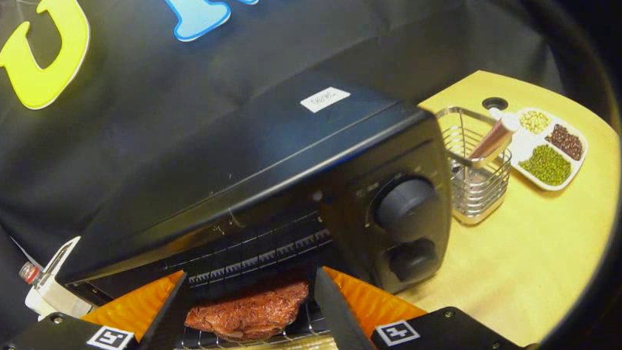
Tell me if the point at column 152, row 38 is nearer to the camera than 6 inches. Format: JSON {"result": false}
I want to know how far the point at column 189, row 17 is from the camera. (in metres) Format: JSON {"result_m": 0.320}
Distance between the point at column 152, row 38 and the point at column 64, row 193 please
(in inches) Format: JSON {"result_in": 20.0}
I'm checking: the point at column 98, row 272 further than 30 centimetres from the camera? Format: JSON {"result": false}
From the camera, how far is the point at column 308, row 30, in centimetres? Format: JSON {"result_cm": 37.5}
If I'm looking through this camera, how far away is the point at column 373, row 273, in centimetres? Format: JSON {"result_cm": 16.7}
